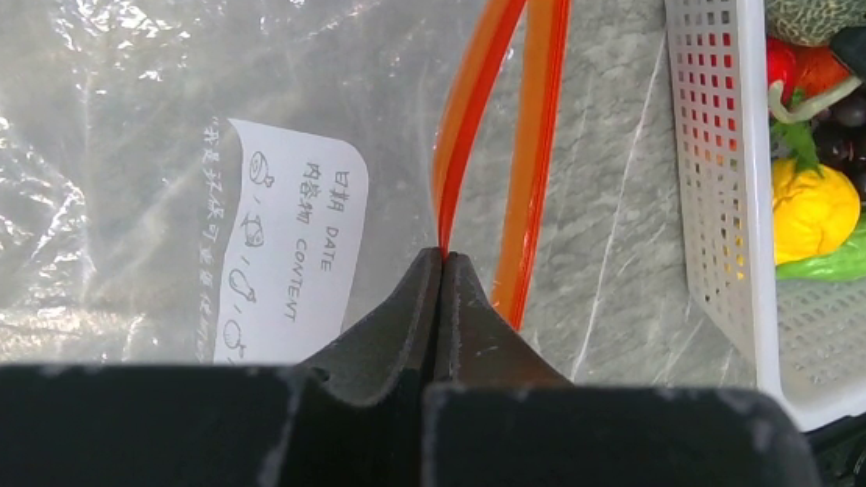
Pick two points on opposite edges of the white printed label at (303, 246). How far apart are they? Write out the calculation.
Real size ≈ 6.4 cm
Opposite edges: (230, 241), (358, 251)
Size in pixels = sqrt((358 - 230)^2 + (251 - 241)^2) = 128 px
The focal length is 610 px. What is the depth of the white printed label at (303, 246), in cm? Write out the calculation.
Distance = focal length * real size / size in pixels = 610 * 6.4 / 128 = 30.5 cm
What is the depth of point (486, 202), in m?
0.346
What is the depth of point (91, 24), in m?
0.263
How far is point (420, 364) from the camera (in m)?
0.082
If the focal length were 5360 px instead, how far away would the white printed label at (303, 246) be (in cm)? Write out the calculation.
Distance = focal length * real size / size in pixels = 5360 * 6.4 / 128 = 268.0 cm
